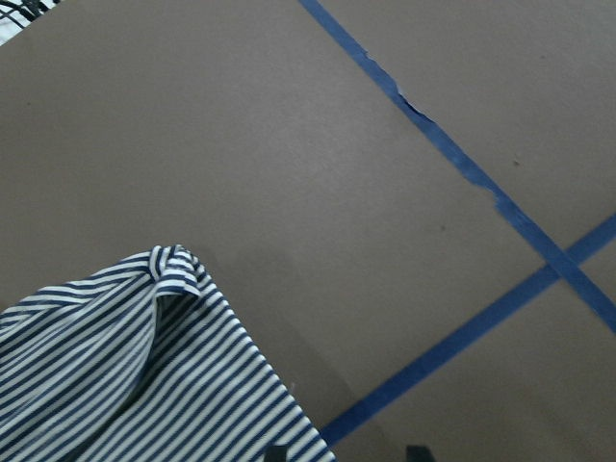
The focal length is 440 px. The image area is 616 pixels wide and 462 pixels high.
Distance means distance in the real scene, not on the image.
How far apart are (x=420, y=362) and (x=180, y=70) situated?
258 mm

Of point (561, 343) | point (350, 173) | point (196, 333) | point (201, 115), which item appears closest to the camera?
point (561, 343)

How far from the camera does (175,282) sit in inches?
9.52

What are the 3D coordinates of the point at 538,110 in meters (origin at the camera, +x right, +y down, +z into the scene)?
(0.134, -0.070, 0.260)

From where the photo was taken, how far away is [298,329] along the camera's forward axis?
0.25 metres

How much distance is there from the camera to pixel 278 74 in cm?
30.7

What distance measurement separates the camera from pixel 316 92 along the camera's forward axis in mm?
296

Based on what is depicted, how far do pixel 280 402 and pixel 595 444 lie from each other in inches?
5.81

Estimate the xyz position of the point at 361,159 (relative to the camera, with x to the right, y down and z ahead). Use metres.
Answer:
(0.032, -0.043, 0.273)

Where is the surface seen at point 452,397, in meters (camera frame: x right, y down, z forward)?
(0.072, 0.083, 0.222)

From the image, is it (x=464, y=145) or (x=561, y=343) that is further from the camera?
(x=464, y=145)

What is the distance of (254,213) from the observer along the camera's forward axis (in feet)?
0.91

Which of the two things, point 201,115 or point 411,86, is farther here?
point 201,115

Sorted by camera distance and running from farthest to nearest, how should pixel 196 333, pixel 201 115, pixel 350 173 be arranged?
pixel 201 115
pixel 350 173
pixel 196 333

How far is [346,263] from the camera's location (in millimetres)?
254

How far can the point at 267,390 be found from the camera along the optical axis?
0.23 meters

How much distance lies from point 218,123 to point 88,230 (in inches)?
4.42

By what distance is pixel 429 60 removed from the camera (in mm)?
286

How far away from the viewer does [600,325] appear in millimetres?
218

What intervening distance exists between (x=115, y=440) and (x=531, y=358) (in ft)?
0.72

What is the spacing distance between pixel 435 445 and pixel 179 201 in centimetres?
20.5

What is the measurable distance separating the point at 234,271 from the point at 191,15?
209 mm

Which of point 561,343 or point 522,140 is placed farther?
point 522,140
